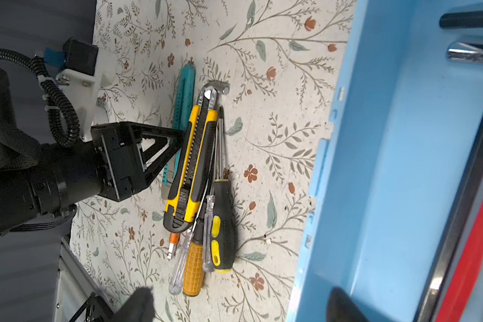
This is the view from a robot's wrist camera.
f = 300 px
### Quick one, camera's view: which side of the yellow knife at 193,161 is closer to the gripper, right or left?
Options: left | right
right

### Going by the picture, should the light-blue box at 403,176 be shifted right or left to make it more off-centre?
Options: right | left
right

